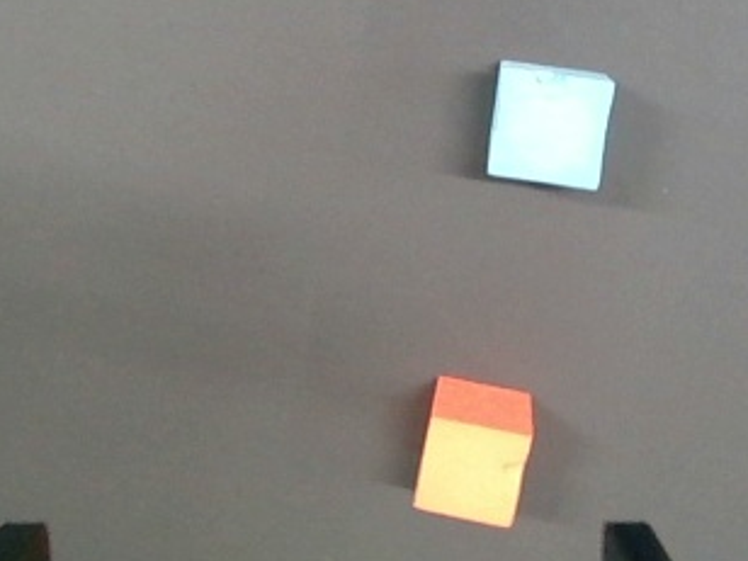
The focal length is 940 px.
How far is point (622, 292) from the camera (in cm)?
58.6
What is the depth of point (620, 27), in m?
0.549
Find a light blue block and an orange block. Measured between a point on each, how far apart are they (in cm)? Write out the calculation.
Light blue block: pixel (550, 110), depth ≈ 50.4 cm
Orange block: pixel (479, 426), depth ≈ 55.8 cm
Difference across the image ≈ 18.4 cm
Depth difference = 55.8 − 50.4 = 5.4 cm
Total distance = √(difference across the image² + depth difference²) = √(18.4² + 5.4²) = 19.2 cm
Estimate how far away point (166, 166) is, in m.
0.605
